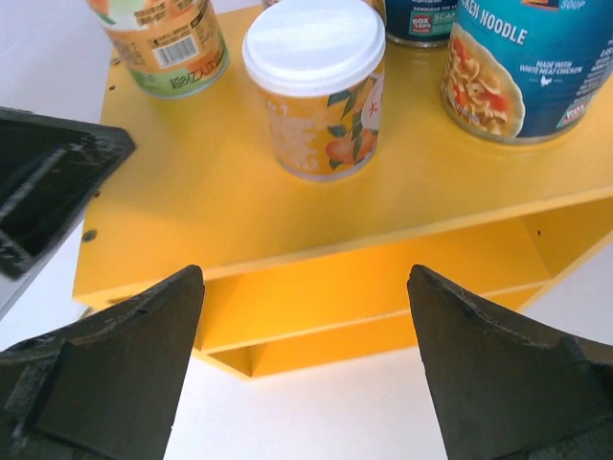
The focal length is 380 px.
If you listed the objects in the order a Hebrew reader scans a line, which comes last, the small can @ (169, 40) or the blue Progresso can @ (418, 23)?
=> The small can
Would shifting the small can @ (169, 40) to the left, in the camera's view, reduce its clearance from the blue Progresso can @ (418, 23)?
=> No
